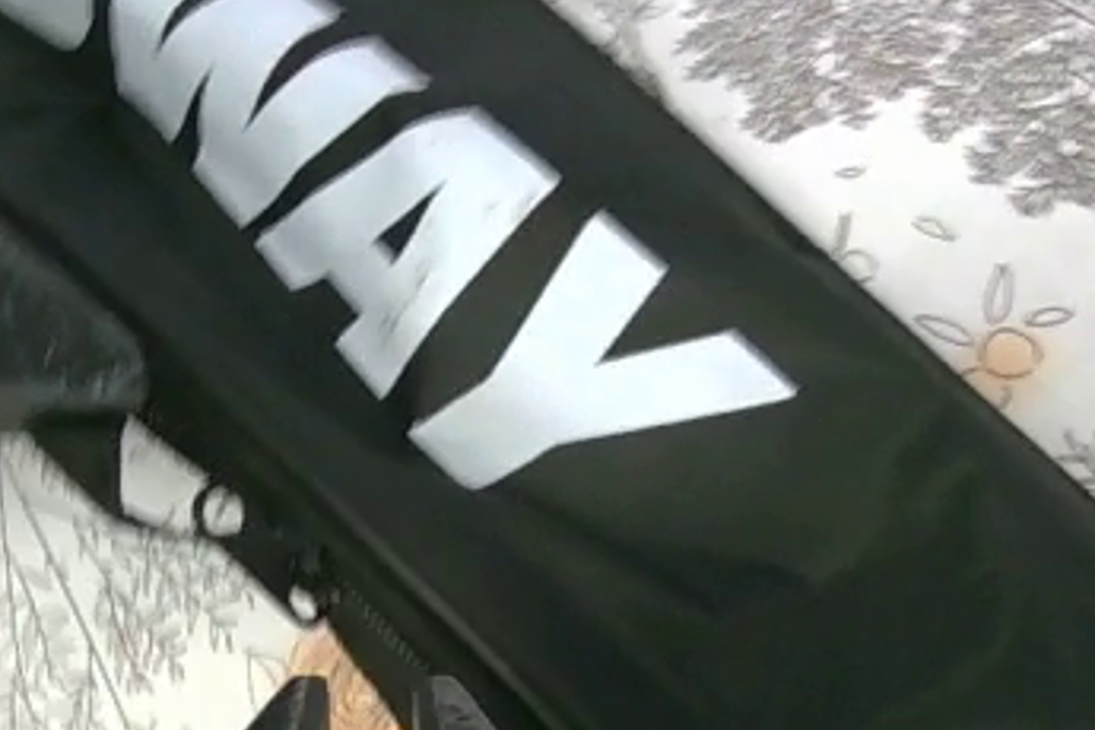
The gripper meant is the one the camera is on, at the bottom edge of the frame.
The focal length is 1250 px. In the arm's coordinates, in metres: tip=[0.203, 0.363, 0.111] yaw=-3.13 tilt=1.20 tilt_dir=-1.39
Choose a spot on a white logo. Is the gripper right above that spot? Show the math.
White logo: pixel (198, 49)
Where the gripper would land: (362, 715)
Offset right in the picture ≈ -0.051 m
Offset up in the picture ≈ 0.141 m
Picture right, in the arm's axes = (cos(yaw), sin(yaw)) = (cos(-3.13), sin(-3.13)) = (-1.000, -0.012)
Picture up, in the arm's axes = (-sin(yaw), cos(yaw)) = (0.012, -1.000)
Move = offset right * picture right + offset up * picture up = -0.051 * (-1.000, -0.012) + 0.141 * (0.012, -1.000) = (0.053, -0.140) m
Target = tip + move = (0.203, 0.363) + (0.053, -0.140) = (0.256, 0.223) m
Length of the move = sqrt(0.053^2 + (-0.140)^2) = 0.150 m
Lined up (within 0.02 m)? 0.150 >= 0.02, so no
